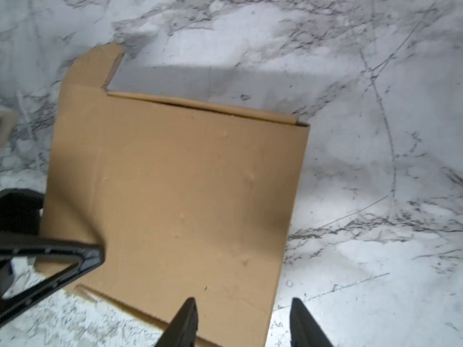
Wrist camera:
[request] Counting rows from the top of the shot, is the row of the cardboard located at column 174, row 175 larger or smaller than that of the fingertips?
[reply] smaller
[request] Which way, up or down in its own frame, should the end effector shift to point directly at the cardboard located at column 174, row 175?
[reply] up
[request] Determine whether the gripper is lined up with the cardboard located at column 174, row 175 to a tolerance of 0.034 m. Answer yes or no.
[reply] no
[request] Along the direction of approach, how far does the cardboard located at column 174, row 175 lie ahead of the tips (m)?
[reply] roughly 0.079 m
